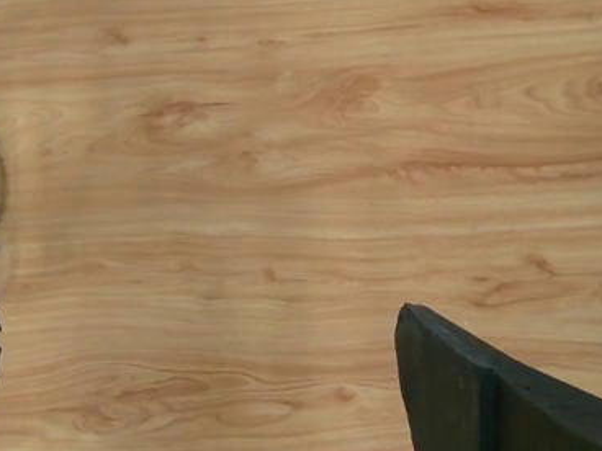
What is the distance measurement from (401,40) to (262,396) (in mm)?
248

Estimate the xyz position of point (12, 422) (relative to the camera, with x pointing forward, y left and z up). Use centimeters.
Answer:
(40.4, 17.3, -11.8)

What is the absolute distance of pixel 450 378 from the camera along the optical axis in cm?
11.7

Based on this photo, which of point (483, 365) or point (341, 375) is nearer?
point (483, 365)

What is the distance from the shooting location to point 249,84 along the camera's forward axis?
1.527ft

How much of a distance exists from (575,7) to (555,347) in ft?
0.74

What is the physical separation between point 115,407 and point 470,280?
22.5cm

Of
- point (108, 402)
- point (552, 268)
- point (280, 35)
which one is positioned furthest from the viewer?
point (280, 35)

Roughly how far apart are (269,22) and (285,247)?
0.517 ft

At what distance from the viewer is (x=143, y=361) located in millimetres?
416

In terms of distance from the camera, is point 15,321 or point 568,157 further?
point 568,157

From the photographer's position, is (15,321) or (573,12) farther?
(573,12)

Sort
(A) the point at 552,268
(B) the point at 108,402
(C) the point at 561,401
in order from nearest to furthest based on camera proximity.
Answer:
1. (C) the point at 561,401
2. (B) the point at 108,402
3. (A) the point at 552,268

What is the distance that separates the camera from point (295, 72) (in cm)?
46.8

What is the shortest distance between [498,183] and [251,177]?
15.3cm

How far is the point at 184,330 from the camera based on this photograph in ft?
1.38

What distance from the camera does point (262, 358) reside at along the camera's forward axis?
418 millimetres

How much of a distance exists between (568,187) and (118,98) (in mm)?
291

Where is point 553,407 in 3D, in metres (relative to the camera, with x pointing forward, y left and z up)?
(0.093, -0.032, -0.023)

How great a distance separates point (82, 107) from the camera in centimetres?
45.9

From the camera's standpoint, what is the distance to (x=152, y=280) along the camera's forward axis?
0.43 meters

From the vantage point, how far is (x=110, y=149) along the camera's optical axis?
1.481 feet

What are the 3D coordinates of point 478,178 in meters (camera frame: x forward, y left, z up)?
(0.450, -0.108, 0.029)
